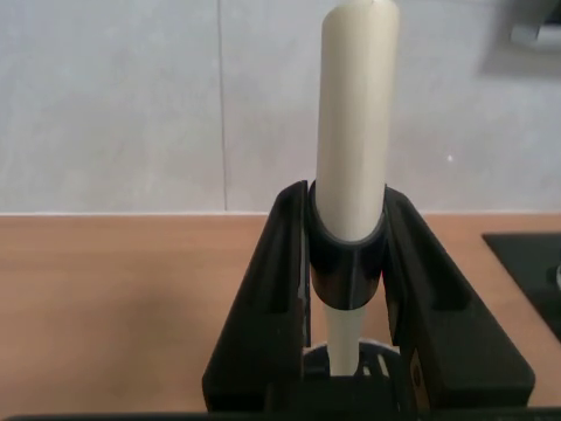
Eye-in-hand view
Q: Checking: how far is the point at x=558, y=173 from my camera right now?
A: around 64 cm
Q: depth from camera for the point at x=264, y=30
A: around 57 cm
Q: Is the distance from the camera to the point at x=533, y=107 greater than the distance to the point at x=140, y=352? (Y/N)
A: Y
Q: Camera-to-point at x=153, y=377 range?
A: around 47 cm
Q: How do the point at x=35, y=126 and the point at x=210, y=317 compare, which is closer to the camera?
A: the point at x=210, y=317
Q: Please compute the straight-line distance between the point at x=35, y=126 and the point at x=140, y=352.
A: around 43 cm
